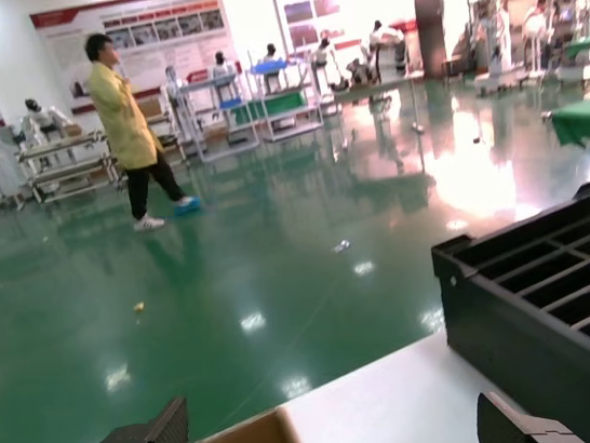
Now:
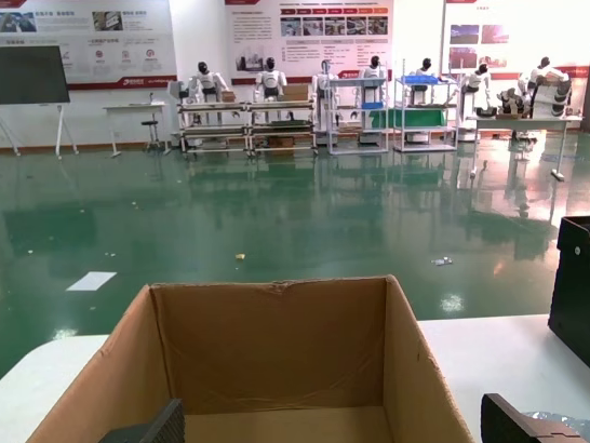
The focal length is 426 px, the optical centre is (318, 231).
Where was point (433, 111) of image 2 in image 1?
[292, 95]
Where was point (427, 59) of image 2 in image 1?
[270, 45]
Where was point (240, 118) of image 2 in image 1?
[94, 149]
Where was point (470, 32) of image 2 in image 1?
[303, 9]
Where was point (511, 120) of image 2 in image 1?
[364, 89]
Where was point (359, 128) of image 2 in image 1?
[224, 128]
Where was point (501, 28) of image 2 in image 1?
[331, 0]
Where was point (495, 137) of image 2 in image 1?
[355, 104]
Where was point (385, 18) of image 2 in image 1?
[217, 11]
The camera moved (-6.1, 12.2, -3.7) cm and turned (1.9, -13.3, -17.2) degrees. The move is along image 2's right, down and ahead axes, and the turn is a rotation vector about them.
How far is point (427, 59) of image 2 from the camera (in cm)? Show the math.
In image 1: (270, 45)
Lens distortion: small
Without the rotation = (270, 45) rotated by (-1.9, 13.3, 17.2) degrees = (423, 68)
Shift in y = 68 − 59 = 9 px, too small to triangulate
Depth by eye ≈ 601.7 cm
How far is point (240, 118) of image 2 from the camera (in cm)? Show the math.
In image 1: (94, 149)
Lens distortion: small
Without the rotation = (94, 149) rotated by (-1.9, 13.3, 17.2) degrees = (236, 126)
Shift in y = 126 − 118 = 8 px, too small to triangulate
Depth by eye ≈ 617.1 cm
